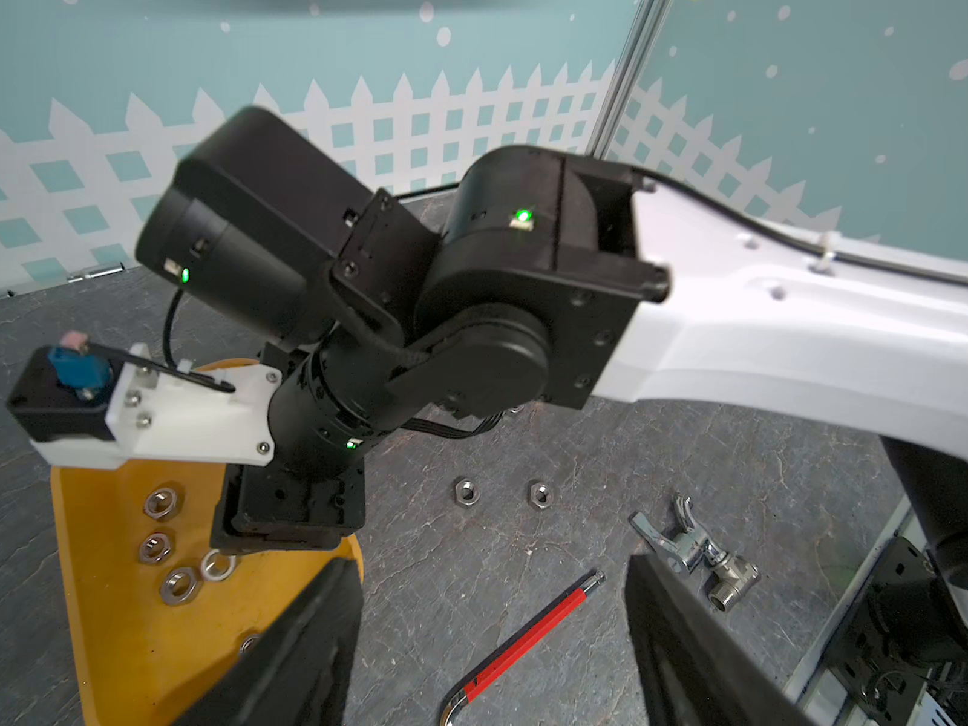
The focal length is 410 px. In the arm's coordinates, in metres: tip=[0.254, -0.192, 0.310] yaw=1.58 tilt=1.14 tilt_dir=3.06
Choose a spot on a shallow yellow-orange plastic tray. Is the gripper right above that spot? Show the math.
Shallow yellow-orange plastic tray: pixel (152, 651)
Going straight down, the gripper lands at: (421, 660)
Error right in the picture ≈ -0.199 m
Error up in the picture ≈ 0.004 m
Picture right, in the arm's axes = (cos(yaw), sin(yaw)) = (cos(1.58), sin(1.58)) = (-0.009, 1.000)
Picture up, in the arm's axes = (-sin(yaw), cos(yaw)) = (-1.000, -0.009)
Move = error right · picture right + error up · picture up = -0.199 · (-0.009, 1.000) + 0.004 · (-1.000, -0.009) = (-0.002, -0.199) m
Goal = tip + move = (0.254, -0.192) + (-0.002, -0.199) = (0.252, -0.391) m
Distance to move = √((-0.002)² + (-0.199)²) = 0.199 m
Lined up (within 0.02 m)? 0.199 ≥ 0.02, so no
